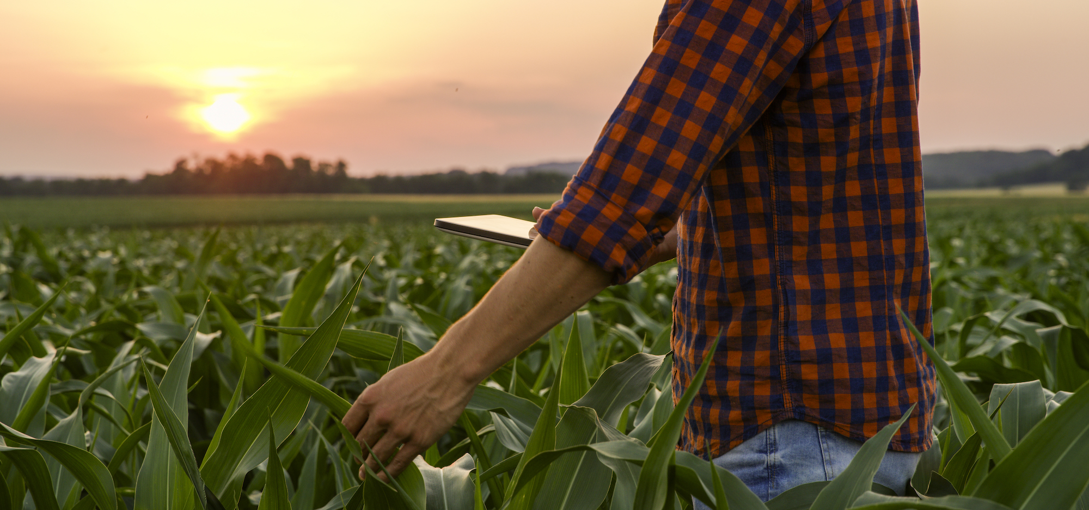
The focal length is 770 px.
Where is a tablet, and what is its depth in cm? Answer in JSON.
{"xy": [490, 229], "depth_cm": 111.3}
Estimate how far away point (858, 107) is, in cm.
95.7
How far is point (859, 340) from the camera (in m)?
1.022
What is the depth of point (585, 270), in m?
0.865
